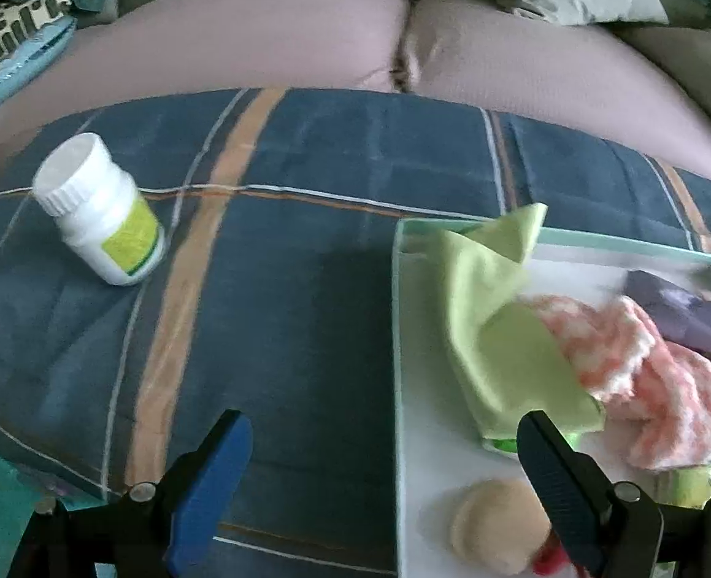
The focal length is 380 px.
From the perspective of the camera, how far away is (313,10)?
0.45 metres

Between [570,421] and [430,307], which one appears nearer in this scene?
[570,421]

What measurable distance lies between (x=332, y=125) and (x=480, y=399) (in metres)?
0.23

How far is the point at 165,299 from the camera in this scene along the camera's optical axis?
0.692 feet

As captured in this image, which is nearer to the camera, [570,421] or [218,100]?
[570,421]

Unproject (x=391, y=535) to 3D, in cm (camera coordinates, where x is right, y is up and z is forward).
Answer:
(1.5, -11.6, 15.0)

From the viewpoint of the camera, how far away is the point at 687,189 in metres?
0.28

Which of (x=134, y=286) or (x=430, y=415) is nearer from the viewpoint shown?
(x=430, y=415)

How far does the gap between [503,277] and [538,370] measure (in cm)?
5.3

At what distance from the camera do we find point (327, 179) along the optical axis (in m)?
0.25

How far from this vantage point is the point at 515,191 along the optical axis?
251 millimetres

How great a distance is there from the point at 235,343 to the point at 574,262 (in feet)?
0.71

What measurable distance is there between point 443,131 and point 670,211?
0.23 m

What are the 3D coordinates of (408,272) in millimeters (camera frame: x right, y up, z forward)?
(31, 9, 216)

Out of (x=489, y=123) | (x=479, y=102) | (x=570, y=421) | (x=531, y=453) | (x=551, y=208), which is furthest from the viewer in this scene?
(x=479, y=102)

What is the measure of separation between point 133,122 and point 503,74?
0.40 meters

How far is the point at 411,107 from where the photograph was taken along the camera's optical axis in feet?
0.99

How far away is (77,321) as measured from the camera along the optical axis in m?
0.20

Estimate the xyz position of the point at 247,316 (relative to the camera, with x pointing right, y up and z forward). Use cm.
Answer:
(-6.1, -1.5, 20.5)

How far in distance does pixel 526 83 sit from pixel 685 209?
0.730ft

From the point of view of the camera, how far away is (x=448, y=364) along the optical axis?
0.19 meters

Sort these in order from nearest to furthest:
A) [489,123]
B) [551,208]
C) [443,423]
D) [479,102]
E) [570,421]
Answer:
[570,421] < [443,423] < [551,208] < [489,123] < [479,102]

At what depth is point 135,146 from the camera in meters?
0.28
